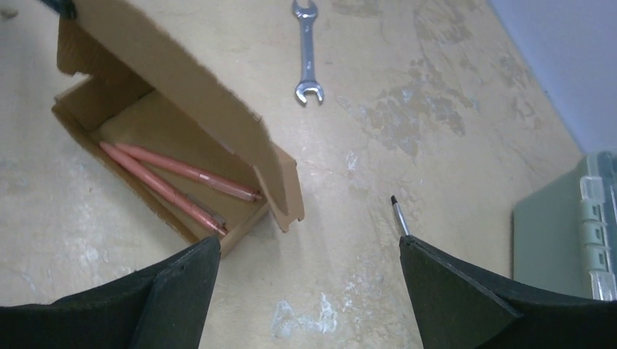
Prompt: How far are you from the plain brown corrugated cardboard box at (150, 102)? Measure from the fingertips. (in centimetres) Round it. Tell me briefly.
Response: Close to 26 centimeters.

Prompt: How far are you from the redder white-labelled pen at (155, 182)? Measure from the fingertips. (in centimetres) Round it. Tell me briefly.
Response: Close to 20 centimeters.

